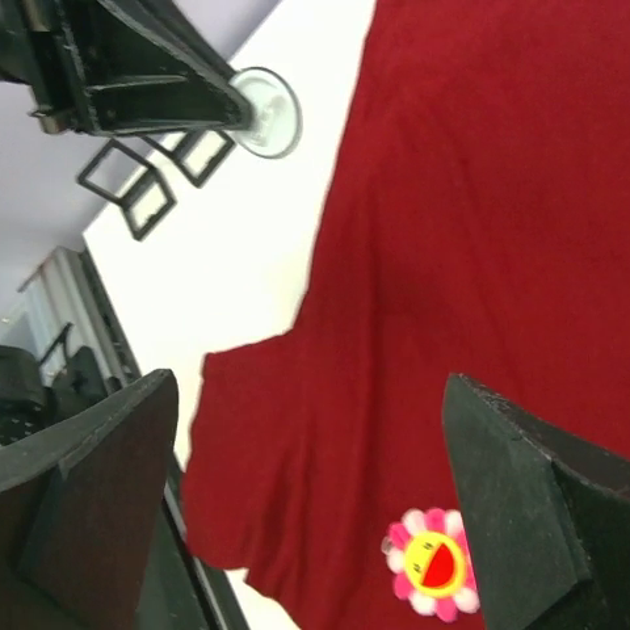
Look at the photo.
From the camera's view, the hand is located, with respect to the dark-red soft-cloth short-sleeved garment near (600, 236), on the left.
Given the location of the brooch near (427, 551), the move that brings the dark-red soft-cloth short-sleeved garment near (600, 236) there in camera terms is 12.3 cm to the left, 20.6 cm down and 2.3 cm back.
